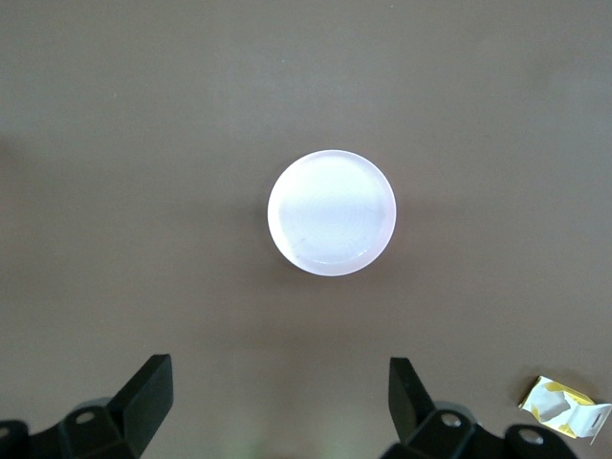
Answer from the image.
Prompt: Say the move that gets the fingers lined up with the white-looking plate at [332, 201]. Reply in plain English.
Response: 4.9 cm to the right and 5.9 cm up.

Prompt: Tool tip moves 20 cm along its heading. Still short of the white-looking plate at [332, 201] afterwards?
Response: yes

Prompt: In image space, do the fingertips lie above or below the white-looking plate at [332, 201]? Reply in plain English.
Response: In the shot, the fingertips are below the white-looking plate at [332, 201].

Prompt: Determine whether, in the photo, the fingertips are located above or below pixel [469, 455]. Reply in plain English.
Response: In the photo, the fingertips are above pixel [469, 455].

